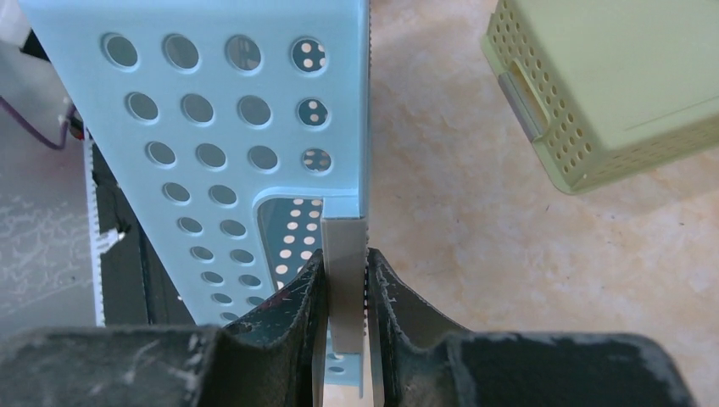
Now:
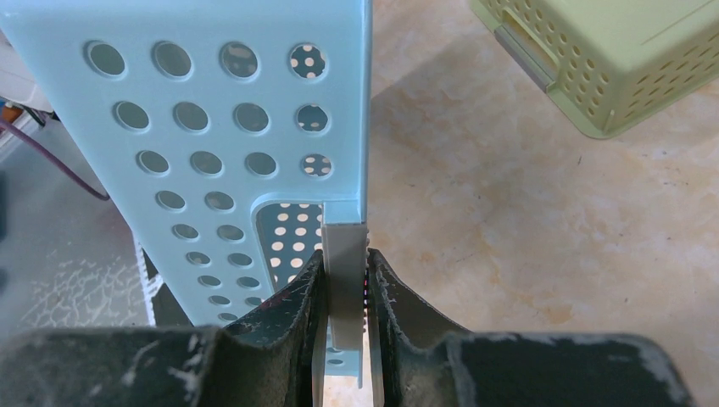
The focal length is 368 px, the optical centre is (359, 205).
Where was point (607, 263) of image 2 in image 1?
[553, 299]
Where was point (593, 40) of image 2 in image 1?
[588, 115]
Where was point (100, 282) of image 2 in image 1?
[36, 226]
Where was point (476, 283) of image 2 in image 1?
[441, 297]
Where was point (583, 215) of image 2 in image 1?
[541, 255]
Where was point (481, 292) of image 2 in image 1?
[444, 306]
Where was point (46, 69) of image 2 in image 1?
moved
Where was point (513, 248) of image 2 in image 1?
[479, 272]
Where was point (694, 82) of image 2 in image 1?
[645, 165]
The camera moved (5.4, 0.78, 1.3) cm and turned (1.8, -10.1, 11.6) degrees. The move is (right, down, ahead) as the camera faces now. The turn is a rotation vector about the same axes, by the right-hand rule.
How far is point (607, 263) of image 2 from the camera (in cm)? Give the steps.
Same point in image 1: (553, 299)
Lens distortion: small
Without the rotation = (553, 299) rotated by (-1.8, 10.1, -11.6) degrees = (666, 270)
Disparity in x = 666 − 607 = 59 px
Pixels from centre = 666 − 359 = 307 px
Depth = (focal length × move right − pixels from centre × move ahead) ÷ disparity = (368 × 5.4 − 307 × 1.3) ÷ 59 = (1987.2 − 399.1) ÷ 59 = 1588.1 ÷ 59 = 26.9 cm
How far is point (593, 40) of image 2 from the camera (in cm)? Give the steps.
Same point in image 1: (588, 115)
Lens distortion: small
Without the rotation = (588, 115) rotated by (-1.8, 10.1, -11.6) degrees = (661, 59)
Disparity in x = 661 − 593 = 68 px
Pixels from centre = 661 − 359 = 302 px
Depth = (focal length × move right − pixels from centre × move ahead) ÷ disparity = (368 × 5.4 − 302 × 1.3) ÷ 68 = (1987.2 − 392.6) ÷ 68 = 1594.6 ÷ 68 = 23.4 cm
